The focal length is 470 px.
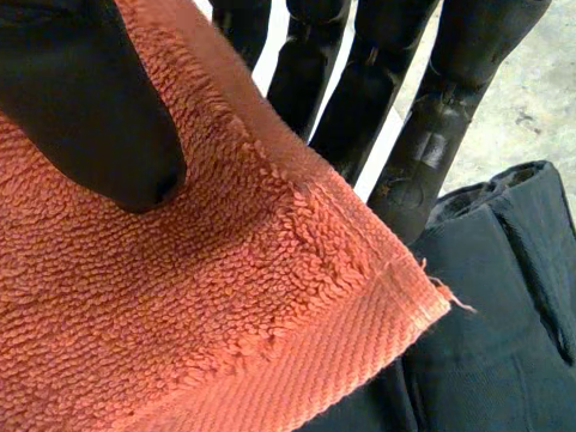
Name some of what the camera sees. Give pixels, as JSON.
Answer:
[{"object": "towel", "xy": [48, 346]}]

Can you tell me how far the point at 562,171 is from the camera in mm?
501

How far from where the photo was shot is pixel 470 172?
540mm

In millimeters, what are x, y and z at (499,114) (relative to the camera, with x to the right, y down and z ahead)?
(218, -105, 509)

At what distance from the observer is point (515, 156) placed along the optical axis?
0.515 m

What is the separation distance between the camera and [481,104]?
1.682 ft

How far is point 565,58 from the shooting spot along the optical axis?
470 millimetres

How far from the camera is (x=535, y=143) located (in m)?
0.503

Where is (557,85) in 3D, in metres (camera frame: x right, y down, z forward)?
(0.258, -0.125, 0.479)

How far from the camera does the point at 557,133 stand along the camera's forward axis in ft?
1.614

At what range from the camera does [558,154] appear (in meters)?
0.497

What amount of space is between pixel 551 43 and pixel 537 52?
0.042 ft
